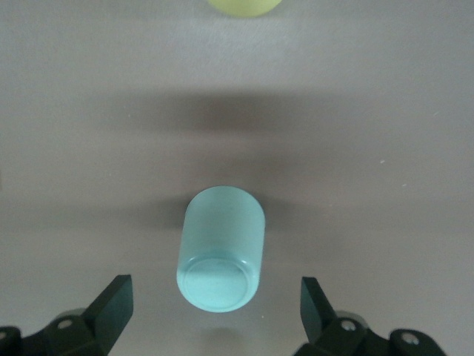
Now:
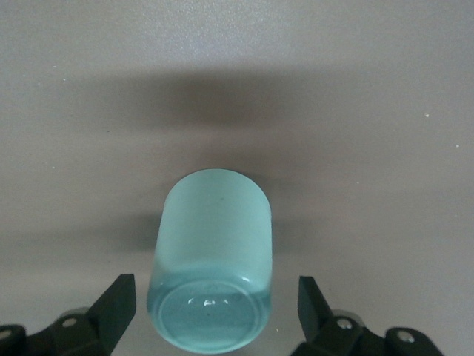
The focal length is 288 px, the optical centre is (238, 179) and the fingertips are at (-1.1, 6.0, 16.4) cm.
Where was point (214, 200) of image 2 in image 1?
[224, 209]
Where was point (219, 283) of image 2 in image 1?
[226, 262]
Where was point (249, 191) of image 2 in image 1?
[251, 205]
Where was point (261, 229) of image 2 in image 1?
[257, 232]
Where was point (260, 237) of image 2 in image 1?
[255, 237]
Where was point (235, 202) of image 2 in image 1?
[240, 212]
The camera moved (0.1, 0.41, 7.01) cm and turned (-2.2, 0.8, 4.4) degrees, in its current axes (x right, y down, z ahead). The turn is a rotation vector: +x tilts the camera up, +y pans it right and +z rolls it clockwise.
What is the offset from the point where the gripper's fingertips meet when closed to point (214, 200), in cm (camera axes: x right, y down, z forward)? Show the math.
Same point in image 1: (224, 209)
Lens distortion: small
Without the rotation = (224, 209) rotated by (2.2, -0.8, -4.4) degrees = (222, 199)
Parallax in x = 222 − 214 = 8 px, too small to triangulate
Estimated depth ≈ 15.9 cm
Right of the camera = (x − centre x) × depth ÷ focal length = (214 − 238) × 15.9 ÷ 288 = -1.3 cm
Down from the camera = (y − centre y) × depth ÷ focal length = (200 − 179) × 15.9 ÷ 288 = 1.2 cm
From the fingertips = (right, down, depth) − fingertips = (-1.3, 1.2, 15.9) − (-1.1, 6.0, 16.4) = (-0.2, -4.8, -0.5) cm
Would the fingertips close on that exact spot? no
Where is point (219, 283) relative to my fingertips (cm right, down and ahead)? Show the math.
Same point in image 1: (226, 262)
Lens distortion: small
Without the rotation = (226, 262) rotated by (2.2, -0.8, -4.4) degrees = (228, 251)
Parallax in y = 251 − 283 = -32 px
Pixels from centre = 251 − 179 = 72 px
Depth = (focal length × move down − pixels from centre × move ahead) ÷ parallax = (288 × 0.41 − 72 × 7.01) ÷ (-32) = (118.08 − 504.72) ÷ (-32) = -386.64 ÷ (-32) = 12.1 cm
Right of the camera = (x − centre x) × depth ÷ focal length = (219 − 238) × 12.1 ÷ 288 = -0.8 cm
Down from the camera = (y − centre y) × depth ÷ focal length = (283 − 179) × 12.1 ÷ 288 = 4.4 cm
From the fingertips = (right, down, depth) − fingertips = (-0.8, 4.4, 12.1) − (-1.1, 6.0, 16.4) = (0.3, -1.6, -4.3) cm
Would the fingertips close on that exact spot? no
